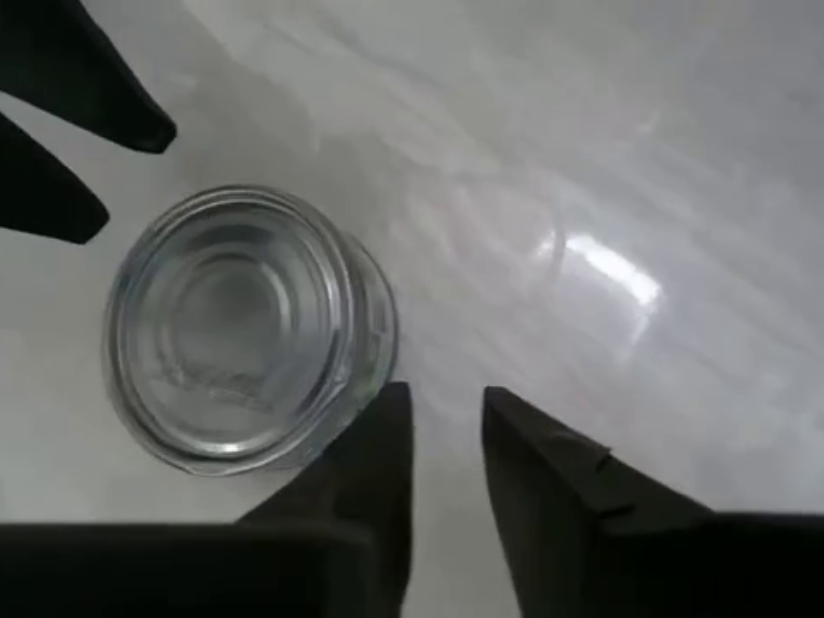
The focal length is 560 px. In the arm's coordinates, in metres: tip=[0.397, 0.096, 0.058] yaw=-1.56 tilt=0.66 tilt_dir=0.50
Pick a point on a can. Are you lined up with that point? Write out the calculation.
Can: at (242, 327)
Spot straight below the gripper: (500, 414)
Offset right in the picture: about -0.060 m
Offset up in the picture: about 0.023 m
Picture right, in the arm's axes = (cos(yaw), sin(yaw)) = (cos(-1.56), sin(-1.56)) = (0.011, -1.000)
Picture up, in the arm's axes = (-sin(yaw), cos(yaw)) = (1.000, 0.011)
Move = offset right * picture right + offset up * picture up = -0.060 * (0.011, -1.000) + 0.023 * (1.000, 0.011) = (0.022, 0.060) m
Goal = tip + move = (0.397, 0.096) + (0.022, 0.060) = (0.419, 0.156) m
Length of the move = sqrt(0.022^2 + 0.060^2) = 0.064 m
Lined up (within 0.02 m)? 0.064 >= 0.02, so no
